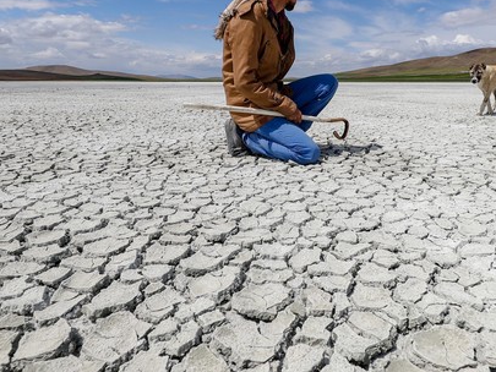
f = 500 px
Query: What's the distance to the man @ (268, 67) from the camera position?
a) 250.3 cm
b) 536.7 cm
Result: a
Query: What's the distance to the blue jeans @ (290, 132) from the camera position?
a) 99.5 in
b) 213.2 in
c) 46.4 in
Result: a
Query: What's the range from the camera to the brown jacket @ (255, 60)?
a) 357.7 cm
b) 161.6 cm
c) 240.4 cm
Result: c
